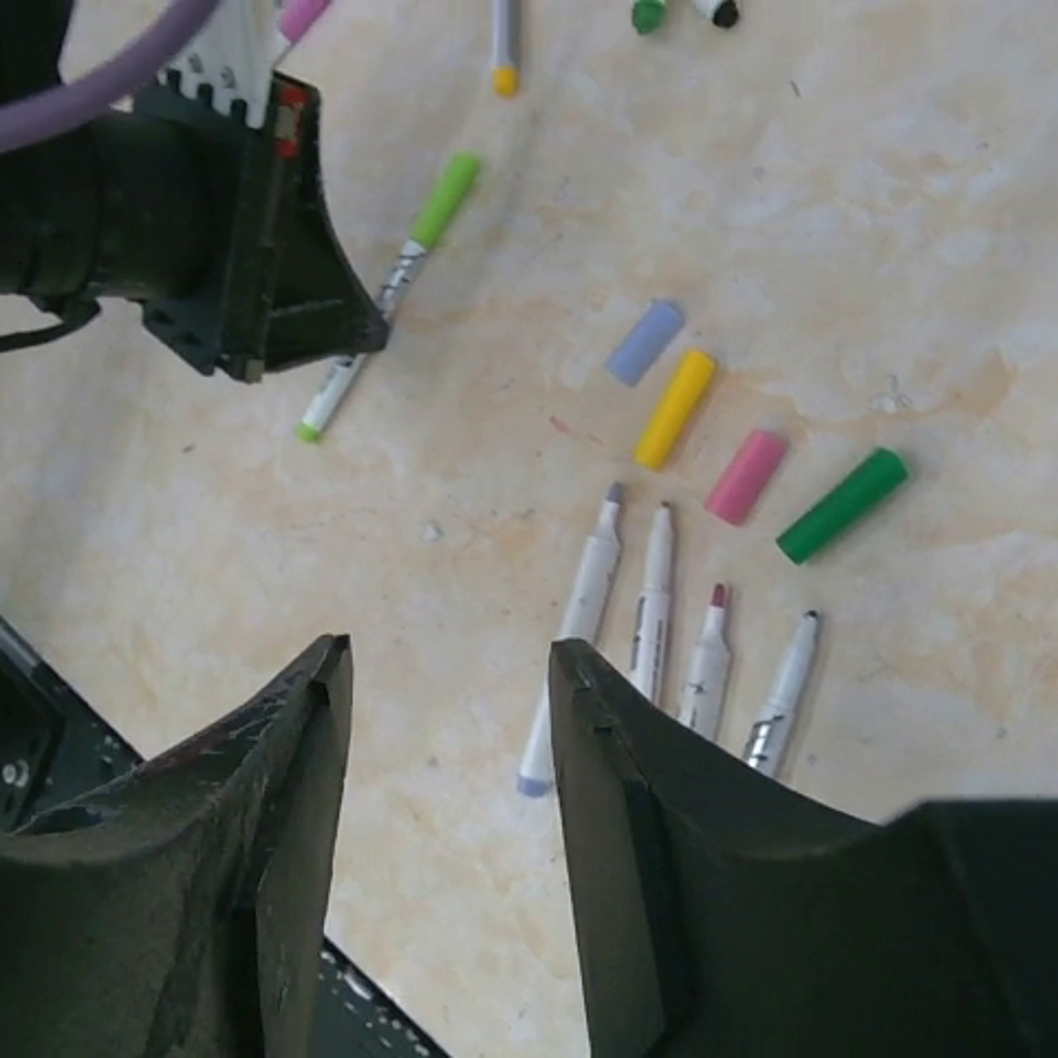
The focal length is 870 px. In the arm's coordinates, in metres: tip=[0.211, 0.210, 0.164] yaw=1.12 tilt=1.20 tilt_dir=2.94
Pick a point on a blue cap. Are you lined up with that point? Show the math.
Blue cap: at (660, 325)
Where the gripper would land if lowered straight down: (714, 701)
Error right in the image ≈ -0.009 m
Error up in the image ≈ 0.129 m
Image right, in the arm's axes = (cos(yaw), sin(yaw)) = (cos(1.12), sin(1.12)) = (0.436, 0.900)
Image up, in the arm's axes = (-sin(yaw), cos(yaw)) = (-0.900, 0.436)
Move = error right × image right + error up × image up = -0.009 × (0.436, 0.900) + 0.129 × (-0.900, 0.436) = (-0.120, 0.048) m
Target = tip + move = (0.211, 0.210) + (-0.120, 0.048) = (0.091, 0.258) m
Length of the move = √((-0.120)² + 0.048²) = 0.129 m
Lined up (within 0.02 m)? 0.129 ≥ 0.02, so no
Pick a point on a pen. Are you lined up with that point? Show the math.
Pen: at (587, 605)
Where the gripper would land if lowered straight down: (714, 701)
Error right in the image ≈ -0.041 m
Error up in the image ≈ 0.035 m
Image right, in the arm's axes = (cos(yaw), sin(yaw)) = (cos(1.12), sin(1.12)) = (0.436, 0.900)
Image up, in the arm's axes = (-sin(yaw), cos(yaw)) = (-0.900, 0.436)
Move = error right × image right + error up × image up = -0.041 × (0.436, 0.900) + 0.035 × (-0.900, 0.436) = (-0.049, -0.022) m
Target = tip + move = (0.211, 0.210) + (-0.049, -0.022) = (0.162, 0.188) m
Length of the move = √((-0.049)² + (-0.022)²) = 0.054 m
Lined up (within 0.02 m)? 0.054 ≥ 0.02, so no
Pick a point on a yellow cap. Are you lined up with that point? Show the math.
Yellow cap: at (688, 384)
Where the gripper would land if lowered straight down: (714, 701)
Error right in the image ≈ 0.001 m
Error up in the image ≈ 0.103 m
Image right, in the arm's axes = (cos(yaw), sin(yaw)) = (cos(1.12), sin(1.12)) = (0.436, 0.900)
Image up, in the arm's axes = (-sin(yaw), cos(yaw)) = (-0.900, 0.436)
Move = error right × image right + error up × image up = 0.001 × (0.436, 0.900) + 0.103 × (-0.900, 0.436) = (-0.092, 0.046) m
Target = tip + move = (0.211, 0.210) + (-0.092, 0.046) = (0.119, 0.256) m
Length of the move = √((-0.092)² + 0.046²) = 0.103 m
Lined up (within 0.02 m)? 0.103 ≥ 0.02, so no
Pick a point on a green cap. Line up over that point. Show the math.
Green cap: at (880, 472)
Where the gripper would land if lowered straight down: (714, 701)
Error right in the image ≈ 0.056 m
Error up in the image ≈ 0.063 m
Image right, in the arm's axes = (cos(yaw), sin(yaw)) = (cos(1.12), sin(1.12)) = (0.436, 0.900)
Image up, in the arm's axes = (-sin(yaw), cos(yaw)) = (-0.900, 0.436)
Move = error right × image right + error up × image up = 0.056 × (0.436, 0.900) + 0.063 × (-0.900, 0.436) = (-0.032, 0.078) m
Target = tip + move = (0.211, 0.210) + (-0.032, 0.078) = (0.179, 0.288) m
Length of the move = √((-0.032)² + 0.078²) = 0.084 m
Lined up to begin with (within 0.02 m)? 0.084 ≥ 0.02, so no
